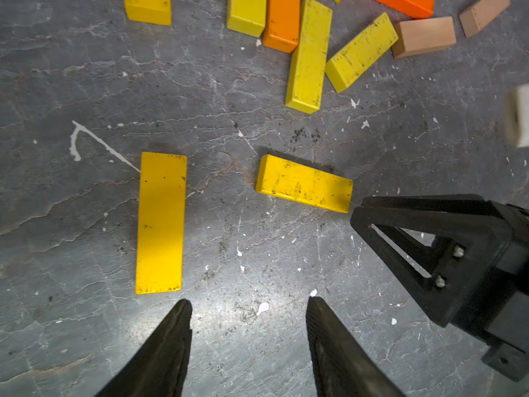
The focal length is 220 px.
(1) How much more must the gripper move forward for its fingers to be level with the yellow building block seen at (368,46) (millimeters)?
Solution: The yellow building block seen at (368,46) lies ahead of the gripper tips, along the gripper axis, by 190 mm.
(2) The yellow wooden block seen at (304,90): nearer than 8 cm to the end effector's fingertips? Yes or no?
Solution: no
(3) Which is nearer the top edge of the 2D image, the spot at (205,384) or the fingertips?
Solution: The fingertips are nearer the top of the 2D image than the spot at (205,384).
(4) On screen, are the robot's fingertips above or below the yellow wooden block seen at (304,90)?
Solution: The robot's fingertips appear below the yellow wooden block seen at (304,90) in the photo.
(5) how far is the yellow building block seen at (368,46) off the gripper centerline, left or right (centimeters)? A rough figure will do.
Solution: The side offset from the fingertips to the yellow building block seen at (368,46) works out to 12 cm to the right.
